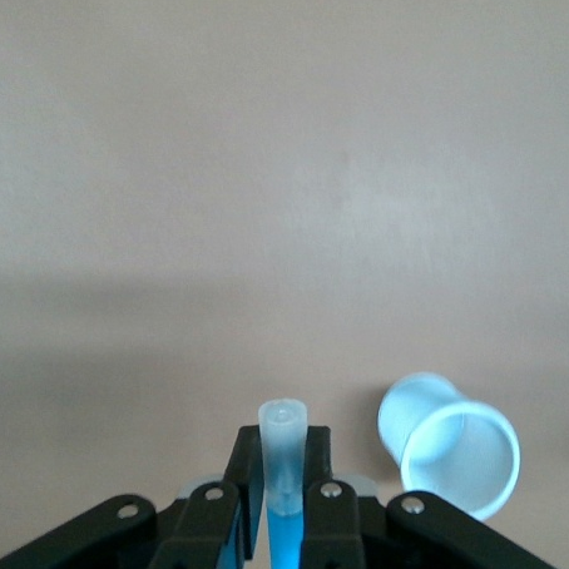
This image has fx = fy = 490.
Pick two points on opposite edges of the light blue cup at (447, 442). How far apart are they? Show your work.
Actual size ≈ 12.1 cm
Endpoints: (377, 414), (519, 471)
Size in the image = √((519 − 377)² + (471 − 414)²) = 153 px
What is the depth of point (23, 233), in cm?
39.6
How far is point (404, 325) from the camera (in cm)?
43.7
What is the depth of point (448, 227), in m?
0.436
